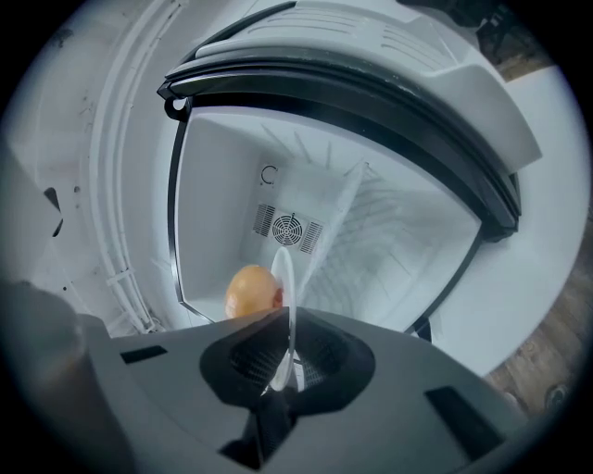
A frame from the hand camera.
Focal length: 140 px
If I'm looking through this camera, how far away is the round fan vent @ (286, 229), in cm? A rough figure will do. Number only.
37
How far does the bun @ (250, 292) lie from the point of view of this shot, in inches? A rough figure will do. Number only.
5
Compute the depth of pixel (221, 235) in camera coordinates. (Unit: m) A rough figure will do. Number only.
0.32
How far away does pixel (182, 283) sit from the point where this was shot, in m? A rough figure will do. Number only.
0.24
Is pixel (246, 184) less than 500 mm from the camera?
Yes
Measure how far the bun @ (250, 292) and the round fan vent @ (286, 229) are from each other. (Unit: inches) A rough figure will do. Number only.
10
